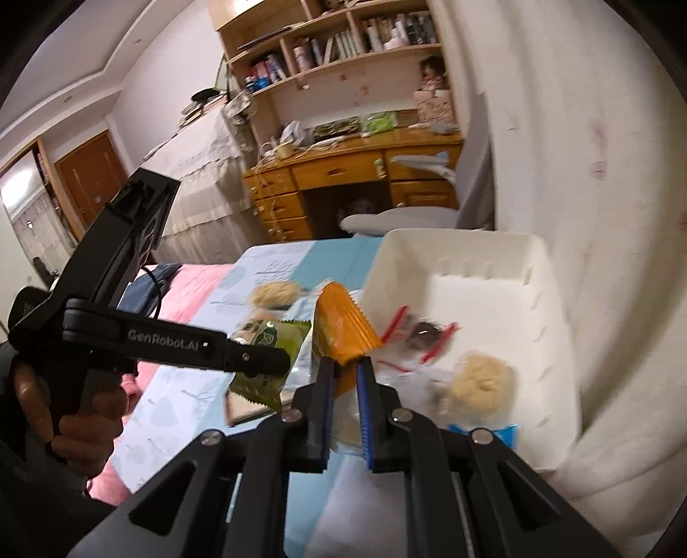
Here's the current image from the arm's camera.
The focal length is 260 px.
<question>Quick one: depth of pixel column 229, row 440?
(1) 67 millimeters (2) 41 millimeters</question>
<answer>1</answer>
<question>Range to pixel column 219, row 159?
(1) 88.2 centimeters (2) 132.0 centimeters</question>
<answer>2</answer>
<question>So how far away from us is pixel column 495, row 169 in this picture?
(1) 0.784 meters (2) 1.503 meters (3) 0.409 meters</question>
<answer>3</answer>
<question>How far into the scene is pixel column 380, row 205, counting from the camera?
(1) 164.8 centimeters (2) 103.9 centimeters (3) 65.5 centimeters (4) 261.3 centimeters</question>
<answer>1</answer>
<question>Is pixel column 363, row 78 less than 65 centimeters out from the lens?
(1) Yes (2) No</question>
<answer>2</answer>
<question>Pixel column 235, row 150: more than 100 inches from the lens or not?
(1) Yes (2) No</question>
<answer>2</answer>
